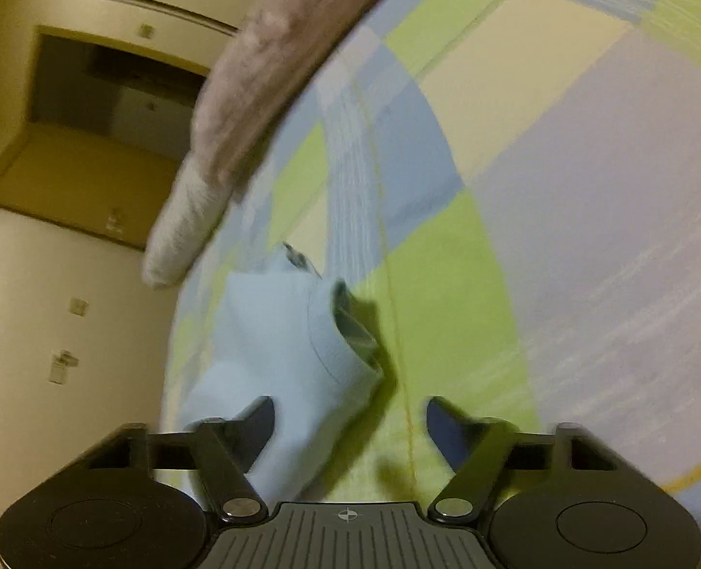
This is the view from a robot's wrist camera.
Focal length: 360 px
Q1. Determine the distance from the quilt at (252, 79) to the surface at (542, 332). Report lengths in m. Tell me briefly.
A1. The distance of the quilt at (252, 79) from the surface at (542, 332) is about 0.682 m.

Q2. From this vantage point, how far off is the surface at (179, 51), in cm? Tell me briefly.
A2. The distance between the lens and the surface at (179, 51) is 165.1 cm.

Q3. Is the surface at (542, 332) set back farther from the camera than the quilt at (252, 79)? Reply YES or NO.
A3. NO

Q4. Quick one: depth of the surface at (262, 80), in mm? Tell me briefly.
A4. Looking through the camera, the surface at (262, 80) is about 596 mm away.

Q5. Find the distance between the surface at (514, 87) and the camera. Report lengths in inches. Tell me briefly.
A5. In this image, the depth of the surface at (514, 87) is roughly 7.1 in.

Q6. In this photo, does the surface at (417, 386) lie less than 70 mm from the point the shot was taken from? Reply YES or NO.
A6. NO

